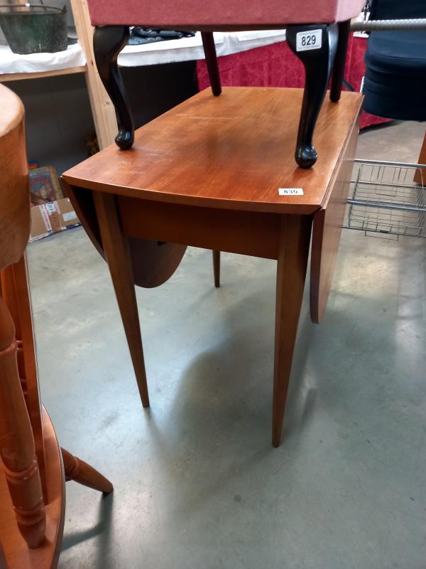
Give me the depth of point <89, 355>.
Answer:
1.81 m
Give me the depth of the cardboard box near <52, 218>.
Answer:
2.46 m
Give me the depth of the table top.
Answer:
1.30 m
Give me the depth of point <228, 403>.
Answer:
1.64 m
